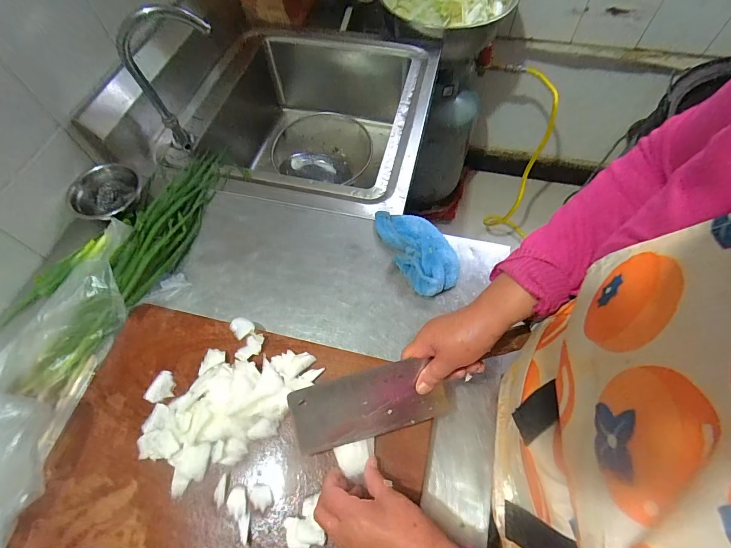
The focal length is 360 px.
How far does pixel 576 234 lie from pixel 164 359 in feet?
1.78

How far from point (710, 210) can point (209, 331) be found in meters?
0.56

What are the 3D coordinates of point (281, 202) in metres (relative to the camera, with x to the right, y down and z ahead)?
(-0.162, -0.138, 0.702)

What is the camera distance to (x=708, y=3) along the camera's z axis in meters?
1.10

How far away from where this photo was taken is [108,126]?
788mm

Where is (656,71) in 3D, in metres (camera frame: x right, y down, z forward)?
(1.013, -0.706, 1.271)

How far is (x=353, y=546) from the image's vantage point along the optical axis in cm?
35.9

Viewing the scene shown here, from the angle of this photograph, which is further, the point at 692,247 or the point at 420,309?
the point at 420,309

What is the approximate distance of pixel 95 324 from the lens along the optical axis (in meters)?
0.52

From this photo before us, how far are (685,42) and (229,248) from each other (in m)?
1.56

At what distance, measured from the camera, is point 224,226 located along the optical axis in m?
0.67

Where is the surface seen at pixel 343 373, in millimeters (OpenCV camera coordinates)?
(-31, 139, 512)

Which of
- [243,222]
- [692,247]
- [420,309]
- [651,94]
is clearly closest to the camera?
[692,247]

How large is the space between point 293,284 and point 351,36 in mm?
724

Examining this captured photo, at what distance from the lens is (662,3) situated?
1.13 meters

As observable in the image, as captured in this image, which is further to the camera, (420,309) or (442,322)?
(420,309)

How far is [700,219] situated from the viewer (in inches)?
8.28

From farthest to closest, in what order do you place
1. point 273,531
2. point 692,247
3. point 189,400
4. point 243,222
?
1. point 243,222
2. point 189,400
3. point 273,531
4. point 692,247

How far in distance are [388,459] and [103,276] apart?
1.511ft

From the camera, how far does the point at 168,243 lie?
620mm

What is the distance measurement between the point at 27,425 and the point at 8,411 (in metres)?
0.03

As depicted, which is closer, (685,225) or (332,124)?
(685,225)

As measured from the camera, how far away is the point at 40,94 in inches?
23.26
